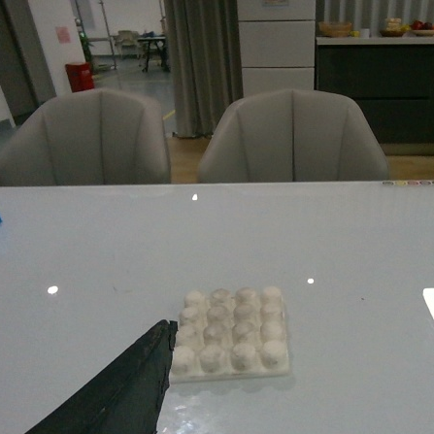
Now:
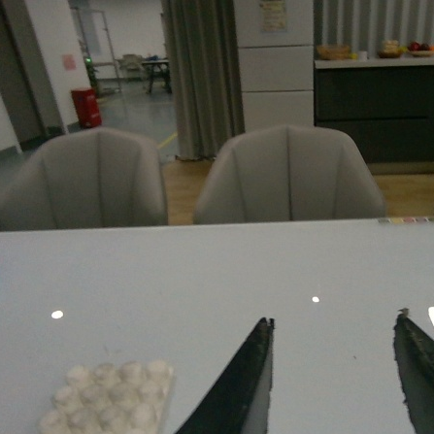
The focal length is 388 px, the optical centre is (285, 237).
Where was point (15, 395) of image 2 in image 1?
[25, 328]
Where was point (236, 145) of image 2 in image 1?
[240, 106]
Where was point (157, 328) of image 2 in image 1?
[165, 272]
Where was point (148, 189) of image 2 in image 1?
[151, 149]
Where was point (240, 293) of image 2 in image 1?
[247, 243]
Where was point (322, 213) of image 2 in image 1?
[326, 177]
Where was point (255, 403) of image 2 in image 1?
on the gripper
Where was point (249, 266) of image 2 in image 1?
[254, 220]
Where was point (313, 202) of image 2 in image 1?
[316, 166]
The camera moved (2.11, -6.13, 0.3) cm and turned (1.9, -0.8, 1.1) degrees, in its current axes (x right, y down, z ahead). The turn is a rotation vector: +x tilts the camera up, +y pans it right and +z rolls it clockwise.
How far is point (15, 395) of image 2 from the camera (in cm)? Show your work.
Match in image 1: (25, 328)
Lens distortion: too large to triangulate
Depth by eye ≈ 47.6 cm
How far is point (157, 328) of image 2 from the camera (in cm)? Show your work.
Match in image 1: (165, 272)
Lens distortion: small
Without the rotation = (165, 272) rotated by (-1.9, 0.8, -1.1) degrees = (171, 287)
Disparity in y = 287 - 328 = -41 px
Pixels from centre = 287 - 237 = 50 px
Depth = (focal length * move down - pixels from centre * move ahead) / disparity = (388 * (-6.13) - 50 * 0.3) / (-41) = (-2378.44 - 15) / (-41) = -2393.44 / (-41) = 58.4 cm
